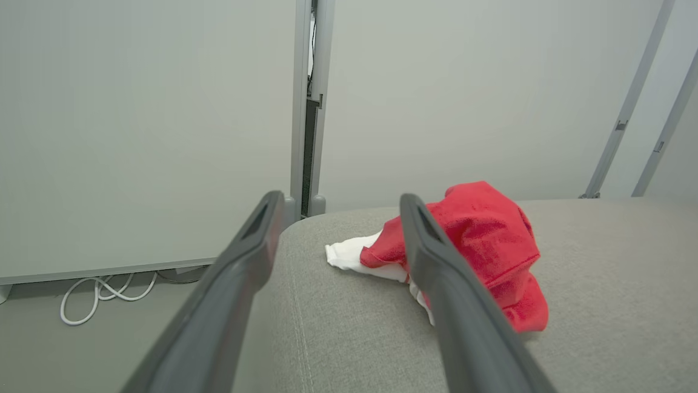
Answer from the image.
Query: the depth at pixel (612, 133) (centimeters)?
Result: Around 107.4 cm.
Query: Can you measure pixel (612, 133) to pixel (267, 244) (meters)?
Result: I'd say 1.428 m.
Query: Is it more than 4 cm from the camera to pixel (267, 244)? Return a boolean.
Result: true
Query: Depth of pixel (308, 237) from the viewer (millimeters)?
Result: I'd say 433 mm.
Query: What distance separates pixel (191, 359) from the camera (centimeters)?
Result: It's 5.6 cm away.
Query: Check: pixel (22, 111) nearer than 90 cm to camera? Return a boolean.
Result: true
